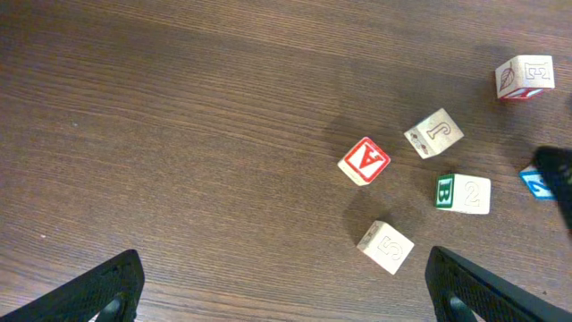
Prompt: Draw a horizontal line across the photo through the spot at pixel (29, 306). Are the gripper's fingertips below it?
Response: no

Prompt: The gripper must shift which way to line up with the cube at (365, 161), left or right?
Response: right

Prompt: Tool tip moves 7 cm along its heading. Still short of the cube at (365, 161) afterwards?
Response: yes

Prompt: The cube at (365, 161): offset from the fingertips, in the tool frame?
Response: right by 6.7 cm, then down by 3.5 cm, then forward by 14.9 cm

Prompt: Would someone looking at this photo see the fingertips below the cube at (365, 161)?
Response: yes

